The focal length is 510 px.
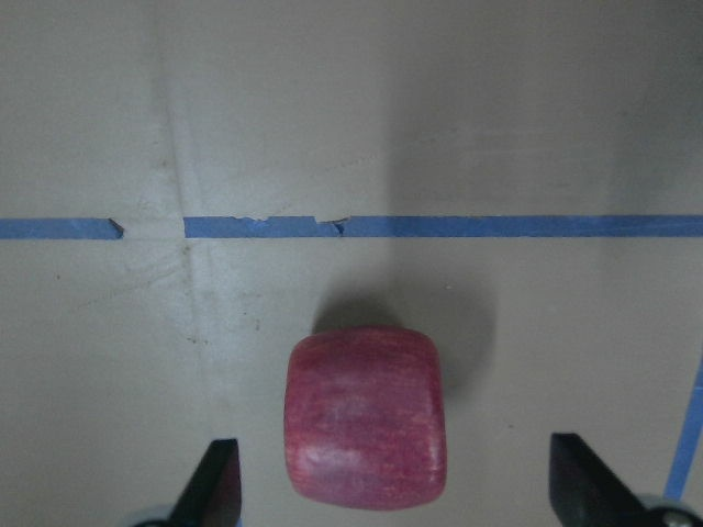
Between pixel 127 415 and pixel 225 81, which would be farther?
pixel 127 415

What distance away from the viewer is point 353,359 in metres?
0.204

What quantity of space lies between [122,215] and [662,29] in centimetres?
23.3

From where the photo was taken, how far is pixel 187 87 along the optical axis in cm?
20.7

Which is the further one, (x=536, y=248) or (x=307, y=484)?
(x=536, y=248)

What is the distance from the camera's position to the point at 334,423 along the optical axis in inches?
7.60

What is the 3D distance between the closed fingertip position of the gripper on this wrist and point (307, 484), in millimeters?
55

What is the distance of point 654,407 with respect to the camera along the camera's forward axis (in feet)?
0.837

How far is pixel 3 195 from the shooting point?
228 millimetres

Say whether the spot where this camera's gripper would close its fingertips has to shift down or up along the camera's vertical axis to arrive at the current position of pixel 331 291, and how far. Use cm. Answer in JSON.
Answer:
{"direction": "up", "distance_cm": 4.5}

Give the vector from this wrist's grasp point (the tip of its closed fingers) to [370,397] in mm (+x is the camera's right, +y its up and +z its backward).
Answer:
(-5, 6, -35)

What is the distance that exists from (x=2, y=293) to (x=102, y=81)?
0.388 feet

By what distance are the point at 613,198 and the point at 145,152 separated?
0.200 metres

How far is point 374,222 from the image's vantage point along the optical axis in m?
0.225

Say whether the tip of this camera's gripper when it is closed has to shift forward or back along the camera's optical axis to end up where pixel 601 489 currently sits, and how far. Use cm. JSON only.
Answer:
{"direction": "back", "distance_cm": 4.5}

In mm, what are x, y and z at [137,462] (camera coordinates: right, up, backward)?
(-120, -111, -283)

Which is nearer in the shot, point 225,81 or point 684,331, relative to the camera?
point 225,81

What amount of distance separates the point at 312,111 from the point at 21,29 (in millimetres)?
120

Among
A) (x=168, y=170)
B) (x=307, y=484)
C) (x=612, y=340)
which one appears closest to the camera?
(x=307, y=484)

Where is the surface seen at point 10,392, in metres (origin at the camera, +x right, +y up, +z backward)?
(-0.182, -0.068, -0.269)

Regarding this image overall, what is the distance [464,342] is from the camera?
0.245 m

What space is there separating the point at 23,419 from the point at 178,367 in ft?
0.323

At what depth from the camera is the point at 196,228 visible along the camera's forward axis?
9.03 inches

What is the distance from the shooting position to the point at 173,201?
8.86 inches

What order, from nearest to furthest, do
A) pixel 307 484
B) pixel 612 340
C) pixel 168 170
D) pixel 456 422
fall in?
pixel 307 484 < pixel 168 170 < pixel 612 340 < pixel 456 422

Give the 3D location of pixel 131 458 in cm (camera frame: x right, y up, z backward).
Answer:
(-12.3, -10.8, -28.2)

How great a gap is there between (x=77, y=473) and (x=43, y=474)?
21 millimetres
